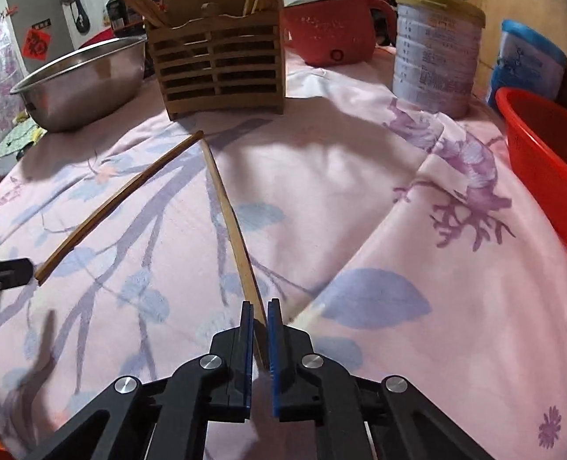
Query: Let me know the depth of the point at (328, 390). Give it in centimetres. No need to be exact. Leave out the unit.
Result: 6
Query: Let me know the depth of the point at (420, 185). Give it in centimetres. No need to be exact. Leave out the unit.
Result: 20
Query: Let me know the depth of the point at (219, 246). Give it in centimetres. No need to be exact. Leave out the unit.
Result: 16
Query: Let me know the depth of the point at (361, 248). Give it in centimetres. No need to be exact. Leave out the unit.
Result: 16
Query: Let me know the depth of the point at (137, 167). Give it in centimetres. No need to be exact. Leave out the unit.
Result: 23
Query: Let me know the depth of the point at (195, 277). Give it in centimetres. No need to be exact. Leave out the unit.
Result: 15
